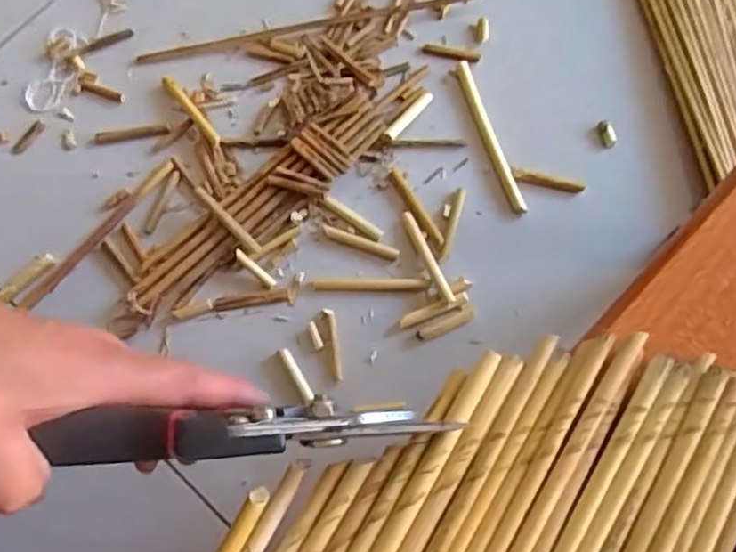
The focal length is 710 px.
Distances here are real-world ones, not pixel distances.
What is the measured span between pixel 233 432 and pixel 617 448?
0.157m

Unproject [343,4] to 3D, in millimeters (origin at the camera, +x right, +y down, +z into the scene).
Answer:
(-21, -239, 626)

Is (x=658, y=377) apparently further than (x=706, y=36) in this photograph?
No

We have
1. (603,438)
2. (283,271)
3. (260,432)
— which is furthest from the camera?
(283,271)

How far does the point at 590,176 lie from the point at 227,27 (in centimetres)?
33.9

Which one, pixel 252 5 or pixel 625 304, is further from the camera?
pixel 252 5

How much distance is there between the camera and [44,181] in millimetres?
591

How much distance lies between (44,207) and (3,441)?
38.2cm

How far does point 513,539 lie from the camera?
289 mm

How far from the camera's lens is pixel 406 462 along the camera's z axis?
0.980 ft

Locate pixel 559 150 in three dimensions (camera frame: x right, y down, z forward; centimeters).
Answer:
(16.1, -10.5, 59.6)

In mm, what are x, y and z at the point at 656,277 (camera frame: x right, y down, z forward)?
(132, 1, 323)

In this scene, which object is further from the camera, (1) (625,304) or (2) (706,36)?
(2) (706,36)

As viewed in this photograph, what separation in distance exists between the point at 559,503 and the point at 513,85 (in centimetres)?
41.4

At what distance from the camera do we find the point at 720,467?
11.42 inches

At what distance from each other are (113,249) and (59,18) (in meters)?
0.218

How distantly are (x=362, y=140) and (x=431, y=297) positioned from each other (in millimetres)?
142

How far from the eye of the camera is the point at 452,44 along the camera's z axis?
0.624 m

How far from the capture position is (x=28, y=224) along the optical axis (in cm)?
58.1

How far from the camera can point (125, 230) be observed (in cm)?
57.6

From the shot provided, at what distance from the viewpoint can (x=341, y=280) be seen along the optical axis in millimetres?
568

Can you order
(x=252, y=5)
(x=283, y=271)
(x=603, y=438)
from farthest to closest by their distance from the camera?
1. (x=252, y=5)
2. (x=283, y=271)
3. (x=603, y=438)

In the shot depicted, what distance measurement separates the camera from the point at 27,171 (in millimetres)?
594
